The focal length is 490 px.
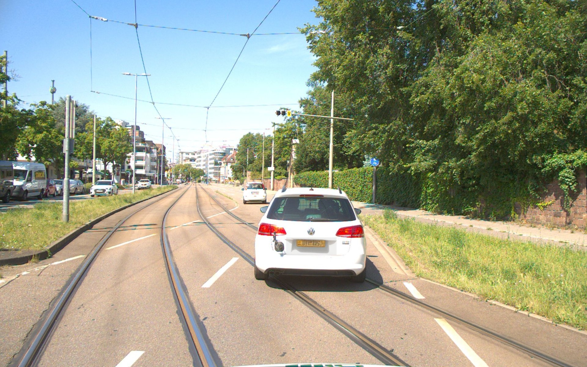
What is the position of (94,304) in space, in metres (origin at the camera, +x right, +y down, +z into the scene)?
(-2.60, 1.51, 6.29)

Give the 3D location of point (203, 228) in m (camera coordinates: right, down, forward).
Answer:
(-3.27, 1.57, 16.95)

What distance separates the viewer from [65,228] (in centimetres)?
1323

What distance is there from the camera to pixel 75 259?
9.66 meters

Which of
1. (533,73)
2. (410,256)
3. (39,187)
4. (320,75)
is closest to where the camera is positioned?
(410,256)

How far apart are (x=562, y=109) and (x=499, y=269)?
35.6 ft

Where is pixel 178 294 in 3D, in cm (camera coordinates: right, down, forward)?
(-171, 156, 707)

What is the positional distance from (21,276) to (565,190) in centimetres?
1665

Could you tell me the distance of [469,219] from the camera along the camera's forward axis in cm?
2144

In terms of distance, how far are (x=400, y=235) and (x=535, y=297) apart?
760cm

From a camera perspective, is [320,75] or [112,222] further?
[320,75]

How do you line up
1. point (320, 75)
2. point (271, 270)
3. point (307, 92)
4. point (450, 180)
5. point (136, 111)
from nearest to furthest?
point (271, 270) < point (450, 180) < point (320, 75) < point (136, 111) < point (307, 92)

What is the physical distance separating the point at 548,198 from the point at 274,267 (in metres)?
15.0

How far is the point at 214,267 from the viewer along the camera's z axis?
921cm

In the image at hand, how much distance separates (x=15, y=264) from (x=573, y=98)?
57.0ft

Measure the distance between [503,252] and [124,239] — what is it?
9400 mm

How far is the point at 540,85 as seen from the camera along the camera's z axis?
1780 centimetres

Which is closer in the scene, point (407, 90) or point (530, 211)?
point (530, 211)

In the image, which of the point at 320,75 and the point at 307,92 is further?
the point at 307,92

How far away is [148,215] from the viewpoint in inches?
901

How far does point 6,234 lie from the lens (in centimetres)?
1083

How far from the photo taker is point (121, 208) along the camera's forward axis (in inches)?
983

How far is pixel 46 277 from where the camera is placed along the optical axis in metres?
7.90
